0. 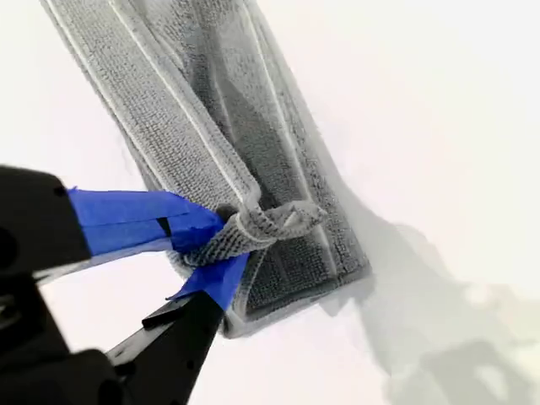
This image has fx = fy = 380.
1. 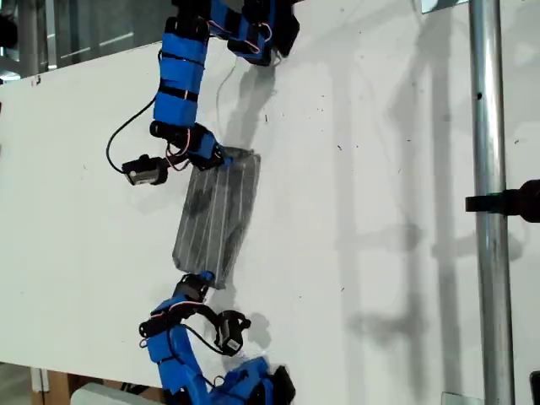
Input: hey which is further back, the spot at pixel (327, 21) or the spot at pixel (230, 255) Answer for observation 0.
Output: spot at pixel (327, 21)
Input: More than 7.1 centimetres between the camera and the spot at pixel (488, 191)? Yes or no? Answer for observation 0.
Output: Yes
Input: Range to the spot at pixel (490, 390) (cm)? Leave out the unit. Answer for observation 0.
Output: 16.4
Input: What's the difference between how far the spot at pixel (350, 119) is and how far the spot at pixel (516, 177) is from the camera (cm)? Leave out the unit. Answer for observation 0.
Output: 3.8
